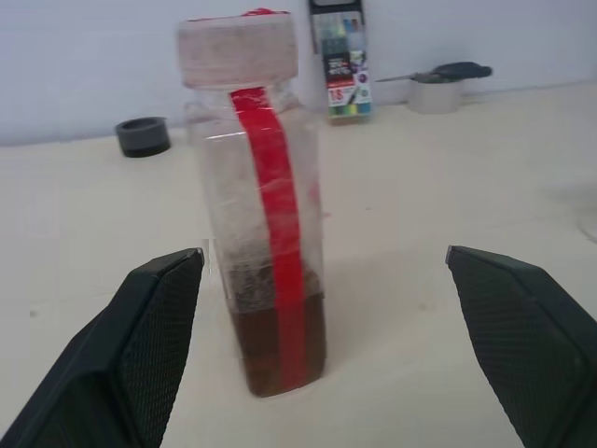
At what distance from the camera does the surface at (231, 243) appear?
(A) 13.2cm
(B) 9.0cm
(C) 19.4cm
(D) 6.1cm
A
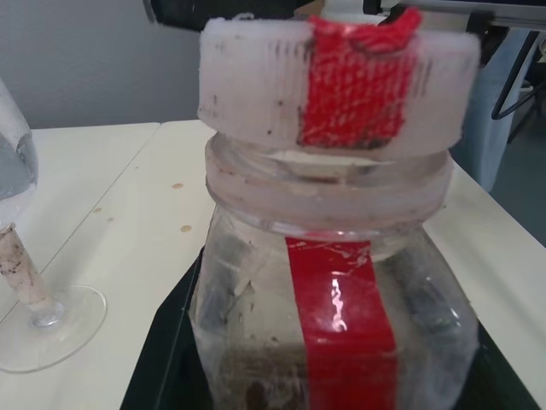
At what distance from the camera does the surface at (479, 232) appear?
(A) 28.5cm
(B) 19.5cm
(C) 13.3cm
A
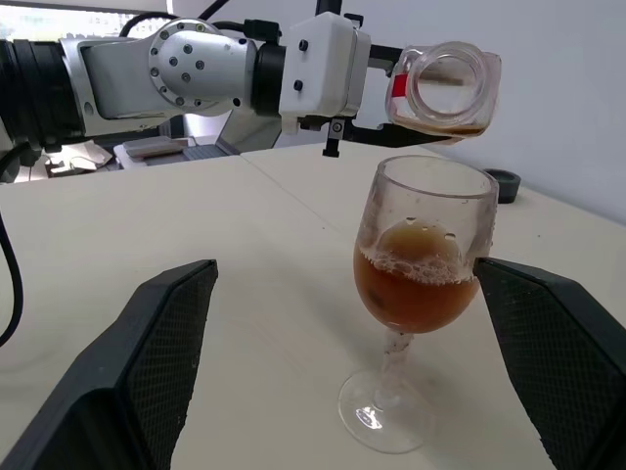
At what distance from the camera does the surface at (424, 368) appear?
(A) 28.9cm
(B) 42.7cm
A
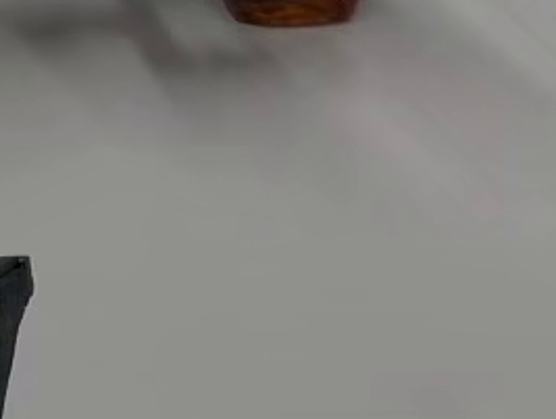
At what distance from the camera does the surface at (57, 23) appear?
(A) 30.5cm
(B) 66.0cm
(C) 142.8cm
A
